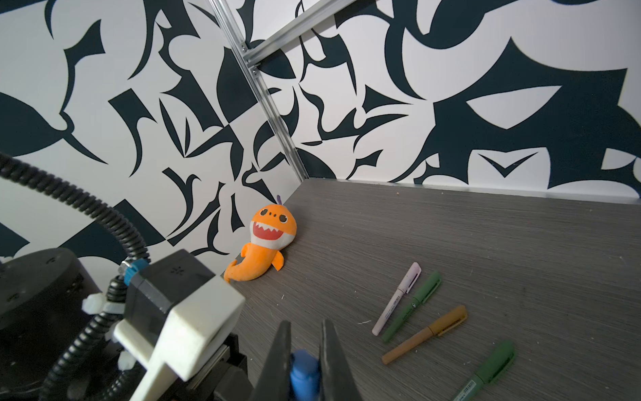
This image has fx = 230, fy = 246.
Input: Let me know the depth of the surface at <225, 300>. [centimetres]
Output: 11 centimetres.
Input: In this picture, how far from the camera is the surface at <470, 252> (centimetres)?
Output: 41 centimetres.
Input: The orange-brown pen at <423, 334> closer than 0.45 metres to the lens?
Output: Yes.
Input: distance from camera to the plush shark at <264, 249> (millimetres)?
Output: 552 millimetres.
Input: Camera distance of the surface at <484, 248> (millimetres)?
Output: 405 millimetres.
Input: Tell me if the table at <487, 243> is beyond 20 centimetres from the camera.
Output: Yes.
